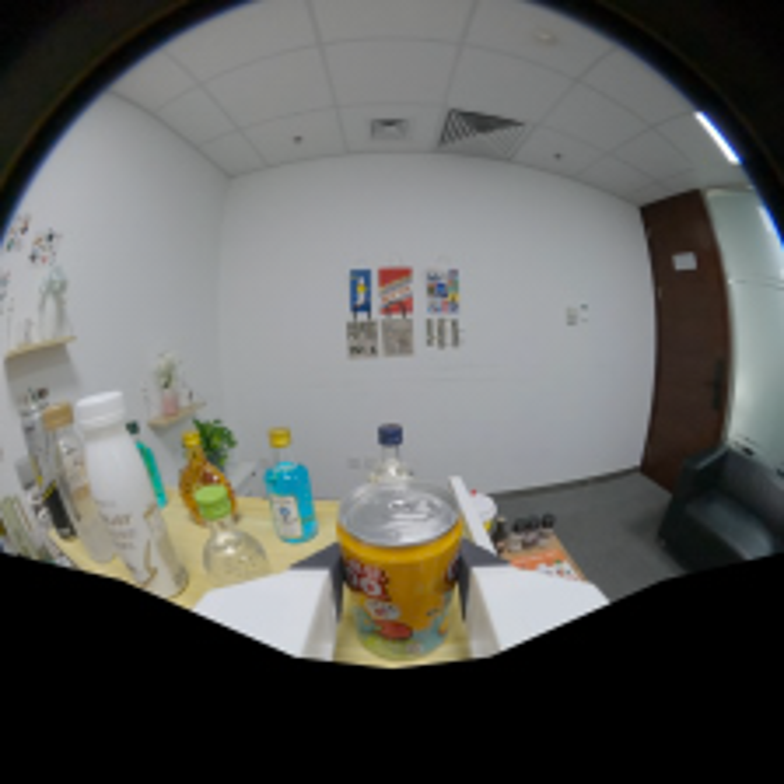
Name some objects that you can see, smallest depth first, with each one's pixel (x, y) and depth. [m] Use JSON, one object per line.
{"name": "clear glass bottle", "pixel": [232, 554], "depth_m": 0.125}
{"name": "blue liquid bottle", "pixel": [292, 509], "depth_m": 0.220}
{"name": "amber liquid bottle", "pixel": [197, 474], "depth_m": 0.228}
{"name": "green potted plant", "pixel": [218, 439], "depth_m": 1.297}
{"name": "colorful wall poster", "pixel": [358, 278], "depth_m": 1.812}
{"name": "colorful wall poster", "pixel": [393, 281], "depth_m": 1.822}
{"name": "colorful wall poster", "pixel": [442, 285], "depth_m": 1.831}
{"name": "colorful wall poster", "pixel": [362, 337], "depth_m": 1.881}

